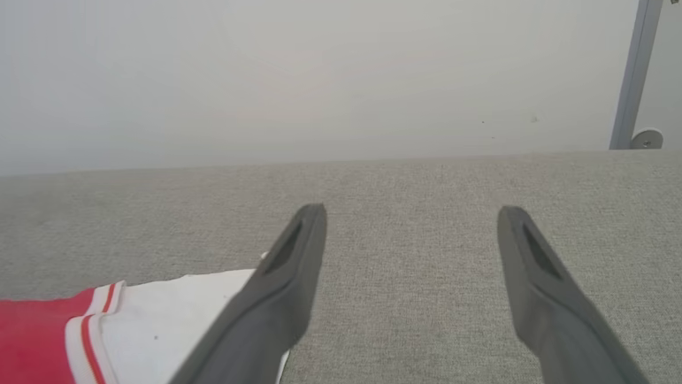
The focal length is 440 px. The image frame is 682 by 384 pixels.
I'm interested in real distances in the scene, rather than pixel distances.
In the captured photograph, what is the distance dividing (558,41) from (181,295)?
439 millimetres

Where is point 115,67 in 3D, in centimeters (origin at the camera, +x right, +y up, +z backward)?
(-26.9, 15.1, -55.5)

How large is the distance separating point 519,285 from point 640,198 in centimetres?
28.6

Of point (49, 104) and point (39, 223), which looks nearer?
point (39, 223)

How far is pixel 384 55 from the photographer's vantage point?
0.494 meters

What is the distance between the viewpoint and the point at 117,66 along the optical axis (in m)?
0.554

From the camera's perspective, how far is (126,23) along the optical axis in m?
0.517

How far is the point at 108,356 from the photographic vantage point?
246 mm

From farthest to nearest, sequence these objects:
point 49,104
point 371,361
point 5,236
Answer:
point 49,104 → point 5,236 → point 371,361

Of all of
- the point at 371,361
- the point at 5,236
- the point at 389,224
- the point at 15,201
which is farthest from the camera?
the point at 15,201

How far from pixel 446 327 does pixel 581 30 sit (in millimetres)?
380

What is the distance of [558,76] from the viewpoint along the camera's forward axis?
1.554ft

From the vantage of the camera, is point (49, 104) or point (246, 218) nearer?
point (246, 218)

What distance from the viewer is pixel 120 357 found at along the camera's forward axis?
0.246 m

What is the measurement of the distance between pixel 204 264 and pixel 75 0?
38.3 centimetres

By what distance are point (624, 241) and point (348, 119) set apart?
1.161ft

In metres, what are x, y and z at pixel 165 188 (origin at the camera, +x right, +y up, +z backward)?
(-0.157, 0.005, -0.429)

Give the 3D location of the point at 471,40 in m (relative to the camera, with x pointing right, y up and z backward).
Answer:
(0.146, 0.171, -0.467)

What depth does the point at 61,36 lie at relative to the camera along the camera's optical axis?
0.540 m

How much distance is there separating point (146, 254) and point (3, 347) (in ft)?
0.359

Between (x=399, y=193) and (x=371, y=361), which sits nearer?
(x=371, y=361)

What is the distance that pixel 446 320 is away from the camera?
0.815 feet

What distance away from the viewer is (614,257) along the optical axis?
262mm
